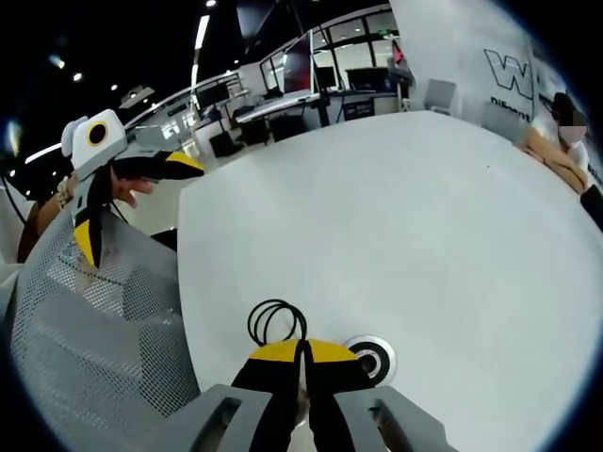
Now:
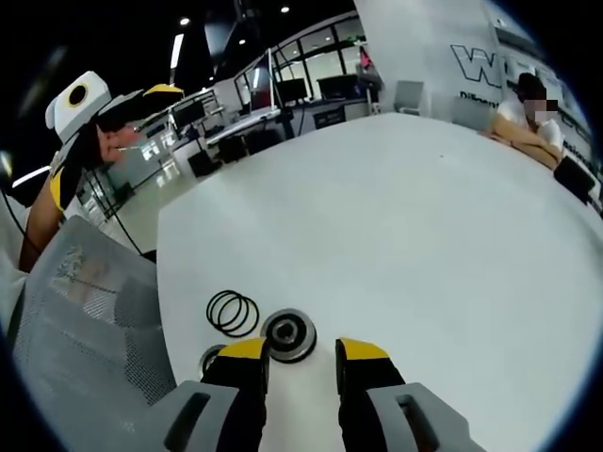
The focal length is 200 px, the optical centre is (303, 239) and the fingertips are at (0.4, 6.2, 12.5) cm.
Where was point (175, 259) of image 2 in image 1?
[196, 246]
